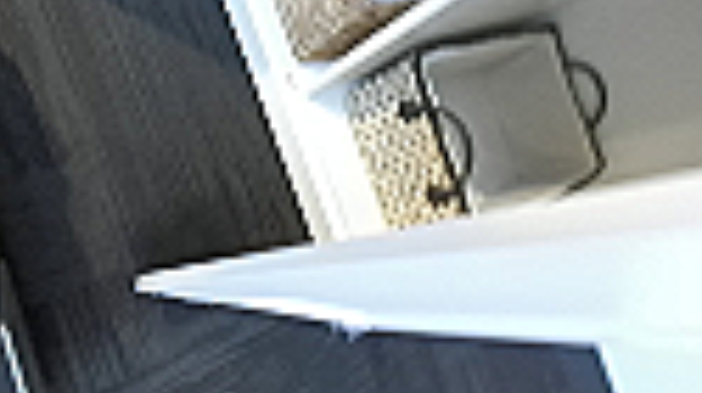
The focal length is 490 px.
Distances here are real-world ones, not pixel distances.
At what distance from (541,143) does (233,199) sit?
0.615 m

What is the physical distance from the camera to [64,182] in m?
0.672

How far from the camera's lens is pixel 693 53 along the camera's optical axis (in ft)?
2.660

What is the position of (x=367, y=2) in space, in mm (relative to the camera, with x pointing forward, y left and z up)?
(666, -22, 265)

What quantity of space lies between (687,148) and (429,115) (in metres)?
0.471

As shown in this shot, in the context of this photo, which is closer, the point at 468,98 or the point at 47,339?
the point at 47,339

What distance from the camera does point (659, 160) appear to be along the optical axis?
903 millimetres

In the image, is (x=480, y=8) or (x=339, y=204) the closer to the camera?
(x=480, y=8)

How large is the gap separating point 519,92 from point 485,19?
10.74 inches

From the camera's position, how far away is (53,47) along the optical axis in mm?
686

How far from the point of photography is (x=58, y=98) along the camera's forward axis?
0.681m

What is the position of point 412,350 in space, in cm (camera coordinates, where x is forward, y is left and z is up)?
(99.4, -12.0, -30.6)

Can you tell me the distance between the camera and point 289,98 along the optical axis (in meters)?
0.824

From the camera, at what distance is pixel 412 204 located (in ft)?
2.715

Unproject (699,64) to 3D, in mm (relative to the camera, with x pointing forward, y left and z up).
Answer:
(811, -549, 210)

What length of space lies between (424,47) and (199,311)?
531 millimetres

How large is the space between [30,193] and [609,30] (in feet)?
3.174

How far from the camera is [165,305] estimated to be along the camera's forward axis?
2.402 feet

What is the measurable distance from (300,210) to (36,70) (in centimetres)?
47.4

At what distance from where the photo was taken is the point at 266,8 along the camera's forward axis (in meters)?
0.825
